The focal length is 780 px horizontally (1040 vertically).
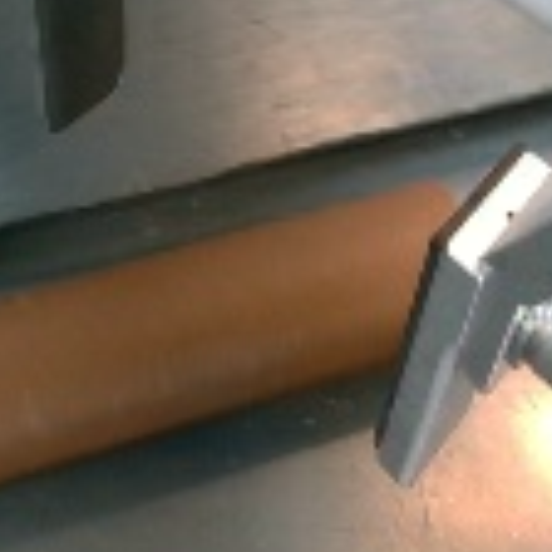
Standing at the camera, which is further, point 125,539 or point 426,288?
point 125,539

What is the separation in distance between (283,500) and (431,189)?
66 millimetres

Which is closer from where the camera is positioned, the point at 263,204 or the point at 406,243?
the point at 406,243

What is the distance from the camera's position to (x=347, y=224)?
0.182 m

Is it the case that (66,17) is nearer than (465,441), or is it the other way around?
(66,17)

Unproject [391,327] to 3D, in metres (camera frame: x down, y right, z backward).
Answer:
(0.009, 0.025, -0.176)

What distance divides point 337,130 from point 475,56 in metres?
0.044

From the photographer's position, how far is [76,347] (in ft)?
0.514

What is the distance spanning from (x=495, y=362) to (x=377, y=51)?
0.385 feet

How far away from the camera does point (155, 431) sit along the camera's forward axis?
165 mm

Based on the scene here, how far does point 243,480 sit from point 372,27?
0.104m

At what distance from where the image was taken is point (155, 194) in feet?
0.680

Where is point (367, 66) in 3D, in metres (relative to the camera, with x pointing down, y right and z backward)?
(-0.042, 0.024, -0.221)

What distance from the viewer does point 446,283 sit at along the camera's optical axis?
115 millimetres

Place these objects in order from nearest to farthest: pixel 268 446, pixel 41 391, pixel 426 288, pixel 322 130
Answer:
pixel 426 288, pixel 41 391, pixel 268 446, pixel 322 130

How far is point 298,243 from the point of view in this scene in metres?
0.177

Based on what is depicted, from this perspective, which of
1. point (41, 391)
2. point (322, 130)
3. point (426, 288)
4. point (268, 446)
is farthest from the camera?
point (322, 130)

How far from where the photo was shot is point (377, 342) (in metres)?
0.175

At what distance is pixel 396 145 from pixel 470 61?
2.6 centimetres

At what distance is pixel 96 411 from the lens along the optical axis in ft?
0.511

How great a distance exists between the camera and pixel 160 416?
0.531ft

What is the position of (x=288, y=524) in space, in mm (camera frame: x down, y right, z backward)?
(41, 3, -166)
